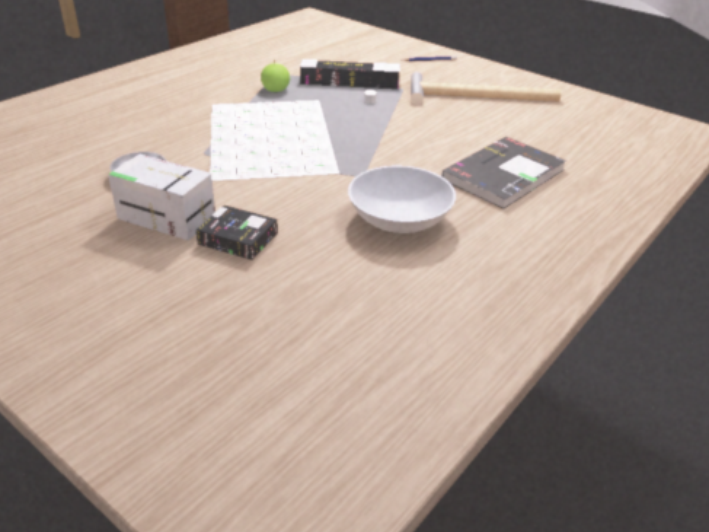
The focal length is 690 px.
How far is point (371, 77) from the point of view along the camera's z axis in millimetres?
1428

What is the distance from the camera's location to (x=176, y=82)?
144.2cm

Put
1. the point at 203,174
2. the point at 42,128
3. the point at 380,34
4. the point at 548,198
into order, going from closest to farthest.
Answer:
the point at 203,174 < the point at 548,198 < the point at 42,128 < the point at 380,34

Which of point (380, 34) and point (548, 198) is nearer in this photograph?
point (548, 198)

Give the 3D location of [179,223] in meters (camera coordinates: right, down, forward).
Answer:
(-0.245, -0.060, 0.975)

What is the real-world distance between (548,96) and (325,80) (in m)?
0.464

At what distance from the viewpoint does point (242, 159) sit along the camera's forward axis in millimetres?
1180

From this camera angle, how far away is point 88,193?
108.4cm

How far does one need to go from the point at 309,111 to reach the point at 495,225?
492 mm

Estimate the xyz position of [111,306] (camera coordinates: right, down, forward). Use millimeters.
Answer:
(-302, 50, 872)

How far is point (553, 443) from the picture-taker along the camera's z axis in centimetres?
185.3

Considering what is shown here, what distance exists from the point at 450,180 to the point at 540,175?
14.9 centimetres

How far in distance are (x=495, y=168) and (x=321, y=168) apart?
293 mm

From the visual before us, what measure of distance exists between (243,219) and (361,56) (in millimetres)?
762

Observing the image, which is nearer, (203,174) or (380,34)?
(203,174)

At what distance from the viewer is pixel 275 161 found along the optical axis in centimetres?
117.9

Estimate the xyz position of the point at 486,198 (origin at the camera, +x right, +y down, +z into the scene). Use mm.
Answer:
(212, -108, 1092)

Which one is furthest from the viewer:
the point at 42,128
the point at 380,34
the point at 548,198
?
the point at 380,34

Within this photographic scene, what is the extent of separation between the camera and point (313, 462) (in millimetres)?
692

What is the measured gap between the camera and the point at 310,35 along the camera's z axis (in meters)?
1.700

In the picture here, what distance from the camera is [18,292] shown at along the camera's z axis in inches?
35.08

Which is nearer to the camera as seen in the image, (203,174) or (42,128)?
(203,174)

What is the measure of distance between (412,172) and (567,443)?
43.37 inches
